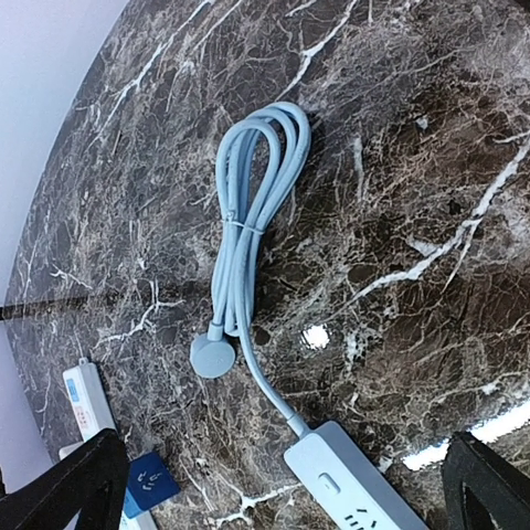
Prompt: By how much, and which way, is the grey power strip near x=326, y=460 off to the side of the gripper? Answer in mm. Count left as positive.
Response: -27

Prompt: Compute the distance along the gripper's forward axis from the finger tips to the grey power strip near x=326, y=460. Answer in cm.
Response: 9.1

